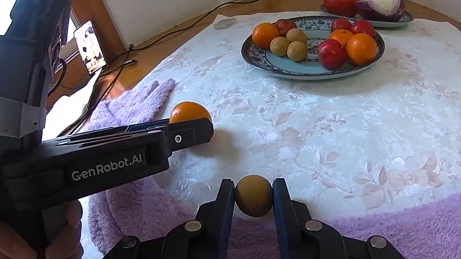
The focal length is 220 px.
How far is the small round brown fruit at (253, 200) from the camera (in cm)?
11.8
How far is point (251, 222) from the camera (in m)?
0.111
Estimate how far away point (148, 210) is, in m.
0.118
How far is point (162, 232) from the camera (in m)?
0.107
